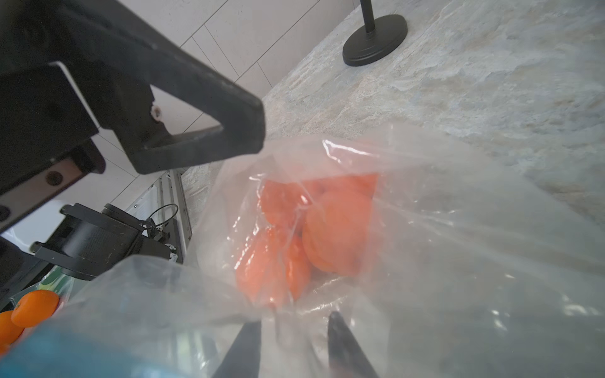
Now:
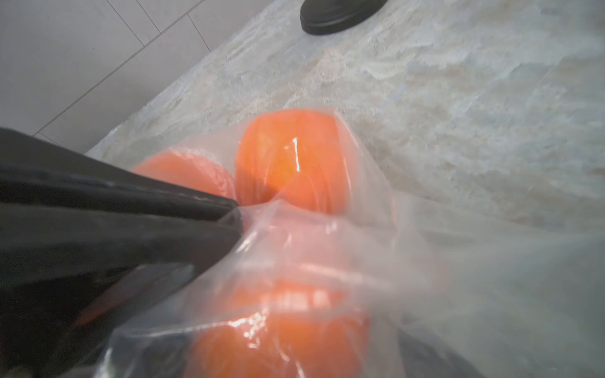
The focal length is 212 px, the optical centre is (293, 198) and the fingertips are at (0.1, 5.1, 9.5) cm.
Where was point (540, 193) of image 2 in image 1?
[497, 140]
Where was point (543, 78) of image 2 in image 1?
[504, 79]
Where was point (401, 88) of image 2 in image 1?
[417, 94]
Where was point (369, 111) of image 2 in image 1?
[397, 111]
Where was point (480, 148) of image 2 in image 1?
[466, 122]
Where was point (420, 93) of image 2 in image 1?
[430, 96]
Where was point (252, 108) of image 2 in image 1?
[316, 119]
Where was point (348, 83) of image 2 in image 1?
[382, 95]
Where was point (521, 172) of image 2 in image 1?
[487, 132]
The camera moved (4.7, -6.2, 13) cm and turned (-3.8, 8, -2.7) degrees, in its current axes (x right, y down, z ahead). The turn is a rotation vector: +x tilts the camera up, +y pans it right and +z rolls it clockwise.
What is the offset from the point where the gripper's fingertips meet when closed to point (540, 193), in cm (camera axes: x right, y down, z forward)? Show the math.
Same point in image 1: (497, 140)
Lens distortion: small
Without the rotation = (497, 140) rotated by (3.8, -8, 2.7) degrees = (452, 140)
Parallax in x = 452 − 540 = -88 px
Pixels from centre = 452 − 293 = 159 px
Depth = (focal length × move right − pixels from centre × move ahead) ÷ parallax = (212 × 4.7 − 159 × 13) ÷ (-88) = (996.4 − 2067) ÷ (-88) = -1070.6 ÷ (-88) = 12.2 cm
Right of the camera = (x − centre x) × depth ÷ focal length = (540 − 293) × 12.2 ÷ 212 = 14.2 cm
Down from the camera = (y − centre y) × depth ÷ focal length = (193 − 198) × 12.2 ÷ 212 = -0.3 cm
Offset = (right, down, depth) − fingertips = (14.2, -0.3, 12.2) − (0.1, 5.1, 9.5) = (14.1, -5.4, 2.7) cm
Between the fingers? no
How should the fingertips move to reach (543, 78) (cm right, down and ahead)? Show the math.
Same point in image 1: (504, 79)
Lens distortion: small
Without the rotation = (504, 79) rotated by (3.8, -8, 2.7) degrees = (463, 84)
Parallax in x = 463 − 543 = -80 px
Pixels from centre = 463 − 293 = 170 px
Depth = (focal length × move right − pixels from centre × move ahead) ÷ parallax = (212 × 4.7 − 170 × 13) ÷ (-80) = (996.4 − 2210) ÷ (-80) = -1213.6 ÷ (-80) = 15.2 cm
Right of the camera ≈ 17.8 cm
Down from the camera ≈ -8.1 cm
Offset = (right, down, depth) − fingertips = (17.8, -8.1, 15.2) − (0.1, 5.1, 9.5) = (17.7, -13.2, 5.7) cm
Between the fingers? no
